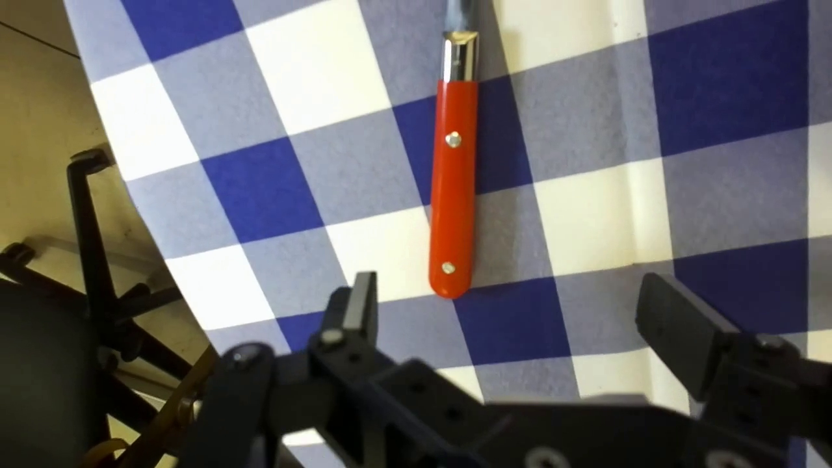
Need depth of the red handle seen at 455,140 from the camera. Use m. Roughly is fine. About 0.17 metres
Report the longest visible dimension of the red handle seen at 455,140. Use m. Roughly is fine. About 0.09 metres
